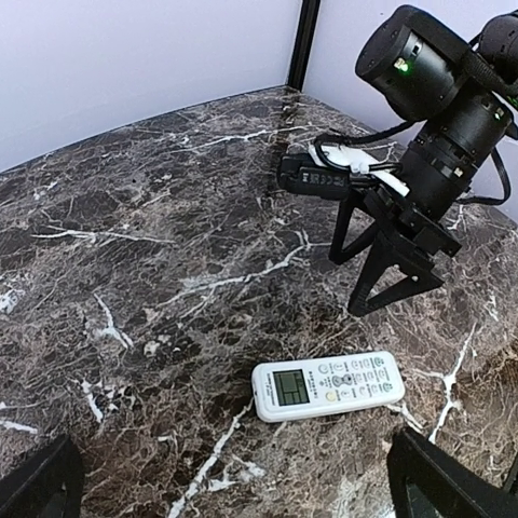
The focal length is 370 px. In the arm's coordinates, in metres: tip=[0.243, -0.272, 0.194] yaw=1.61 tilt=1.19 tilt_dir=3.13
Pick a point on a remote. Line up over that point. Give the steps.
Remote: pixel (298, 389)
Where the gripper would land: (203, 513)
Error right in the picture: about 0.071 m
Error up in the picture: about 0.095 m
Picture right, in the arm's axes = (cos(yaw), sin(yaw)) = (cos(1.61), sin(1.61)) = (-0.039, 0.999)
Picture up, in the arm's axes = (-sin(yaw), cos(yaw)) = (-0.999, -0.039)
Move = error right * picture right + error up * picture up = 0.071 * (-0.039, 0.999) + 0.095 * (-0.999, -0.039) = (-0.098, 0.067) m
Goal = tip + move = (0.243, -0.272) + (-0.098, 0.067) = (0.145, -0.205) m
Distance to move = sqrt((-0.098)^2 + 0.067^2) = 0.119 m
Lined up before the move (within 0.02 m)? 0.119 >= 0.02, so no
